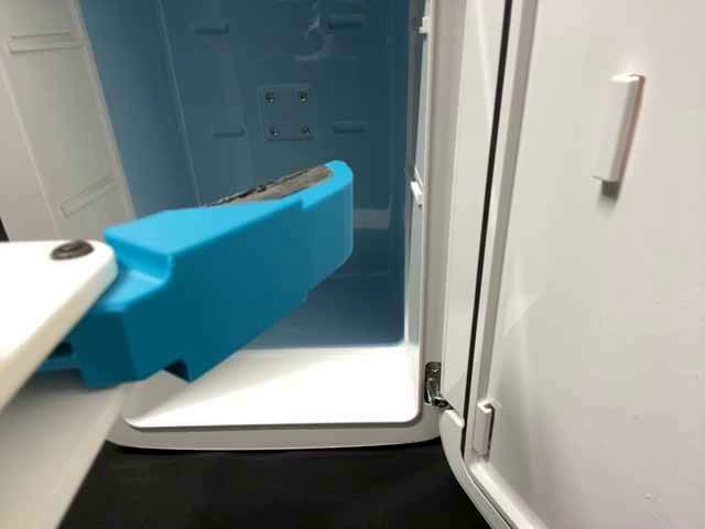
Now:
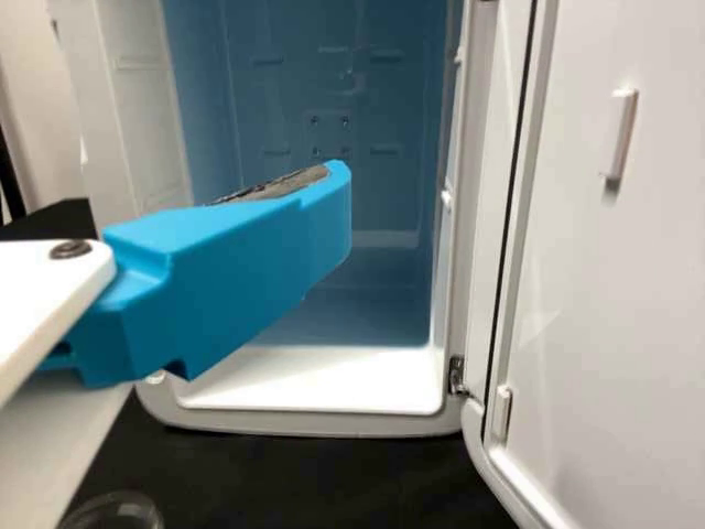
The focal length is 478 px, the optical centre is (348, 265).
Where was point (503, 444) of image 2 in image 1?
[485, 460]
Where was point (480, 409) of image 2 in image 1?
[460, 422]
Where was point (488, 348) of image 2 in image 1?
[467, 358]
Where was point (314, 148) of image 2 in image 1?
[271, 127]
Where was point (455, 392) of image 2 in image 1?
[432, 401]
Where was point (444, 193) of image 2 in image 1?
[414, 184]
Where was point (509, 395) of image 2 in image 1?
[491, 410]
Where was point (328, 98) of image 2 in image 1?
[283, 71]
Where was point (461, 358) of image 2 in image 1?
[437, 364]
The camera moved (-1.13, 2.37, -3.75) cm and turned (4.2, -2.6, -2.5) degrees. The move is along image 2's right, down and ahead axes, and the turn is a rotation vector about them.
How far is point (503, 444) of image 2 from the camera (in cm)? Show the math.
Same point in image 1: (485, 460)
Lens distortion: small
With the camera's turn undone = (485, 460) rotated by (-4.2, 2.6, 2.5) degrees = (504, 512)
Shift in y = 512 − 444 = 68 px
Pixels from centre = 512 − 265 = 247 px
Depth = (focal length × move down − pixels from centre × move ahead) ÷ shift = (478 × 2.37 − 247 × (-3.75)) ÷ 68 = (1132.86 − (-926.25)) ÷ 68 = 2059.11 ÷ 68 = 30.3 cm
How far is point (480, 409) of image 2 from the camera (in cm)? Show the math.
Same point in image 1: (460, 422)
Lens distortion: small
With the camera's turn undone = (460, 422) rotated by (-4.2, 2.6, 2.5) degrees = (479, 469)
Shift in y = 469 − 409 = 60 px
Pixels from centre = 469 − 265 = 204 px
Depth = (focal length × move down − pixels from centre × move ahead) ÷ shift = (478 × 2.37 − 204 × (-3.75)) ÷ 60 = (1132.86 − (-765)) ÷ 60 = 1897.86 ÷ 60 = 31.6 cm
